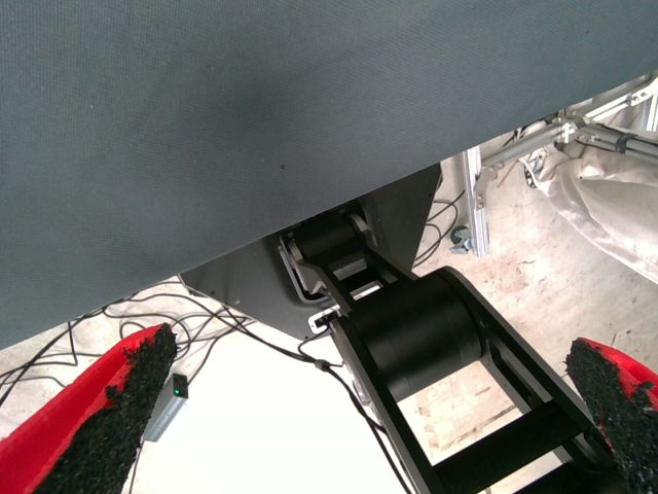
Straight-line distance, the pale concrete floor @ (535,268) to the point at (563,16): 1.71 metres.
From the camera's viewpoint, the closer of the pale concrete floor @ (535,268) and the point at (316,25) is the point at (316,25).
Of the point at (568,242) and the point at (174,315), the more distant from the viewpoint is the point at (568,242).
